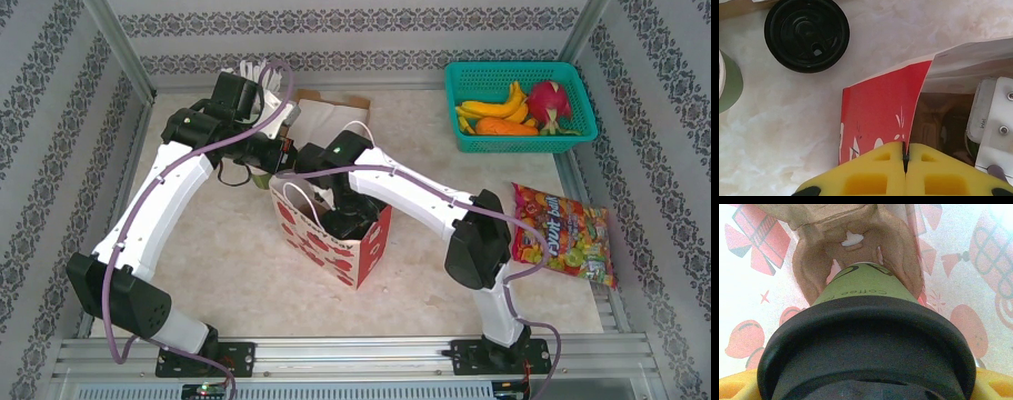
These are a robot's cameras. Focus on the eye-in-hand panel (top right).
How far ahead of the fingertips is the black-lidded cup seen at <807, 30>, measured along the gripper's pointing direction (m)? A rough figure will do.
around 0.23m
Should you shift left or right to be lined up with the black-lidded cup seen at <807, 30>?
left
